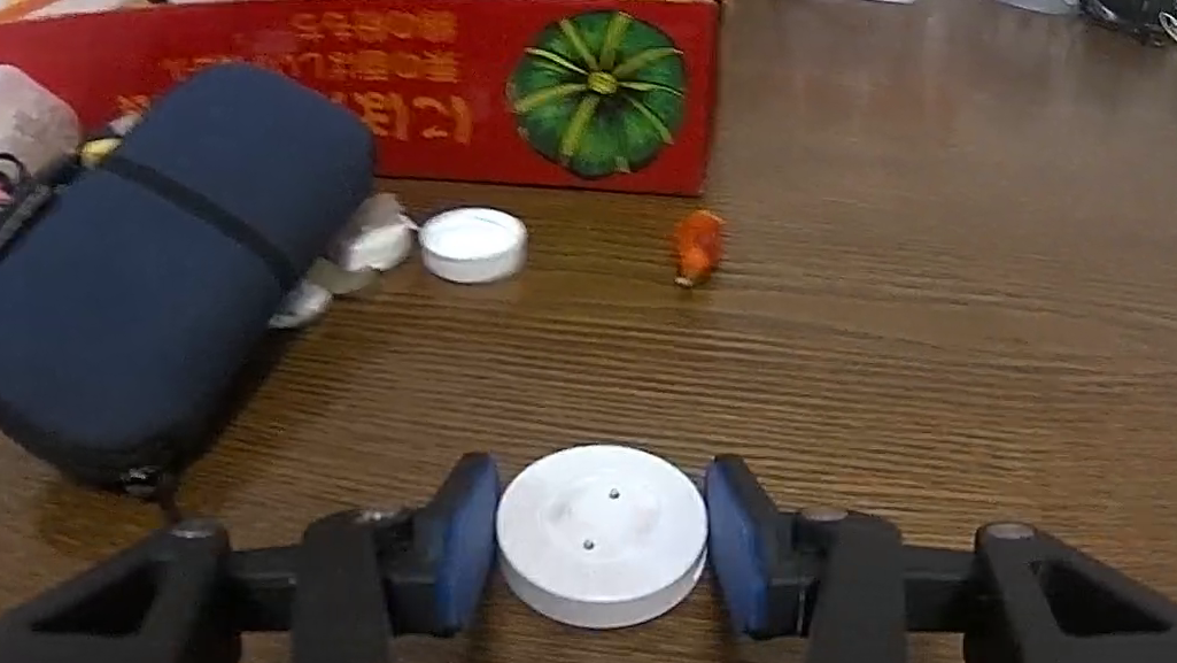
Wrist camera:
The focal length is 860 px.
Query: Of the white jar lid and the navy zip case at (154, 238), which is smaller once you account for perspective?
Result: white jar lid
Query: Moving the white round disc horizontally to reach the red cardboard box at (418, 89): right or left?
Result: left
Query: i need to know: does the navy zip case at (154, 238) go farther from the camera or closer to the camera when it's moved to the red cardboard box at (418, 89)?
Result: farther
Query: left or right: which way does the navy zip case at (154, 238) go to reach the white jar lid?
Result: right
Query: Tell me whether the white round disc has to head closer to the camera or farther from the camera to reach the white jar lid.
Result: farther
